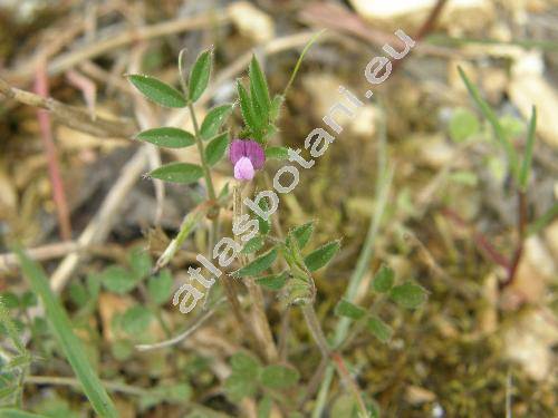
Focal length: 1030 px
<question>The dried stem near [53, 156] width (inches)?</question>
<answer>0.1 in</answer>
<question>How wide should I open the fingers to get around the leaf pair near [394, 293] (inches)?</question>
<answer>0.4 in</answer>
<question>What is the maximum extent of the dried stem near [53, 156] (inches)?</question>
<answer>1.8 in</answer>
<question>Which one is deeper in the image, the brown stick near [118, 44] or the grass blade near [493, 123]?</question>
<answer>the brown stick</answer>
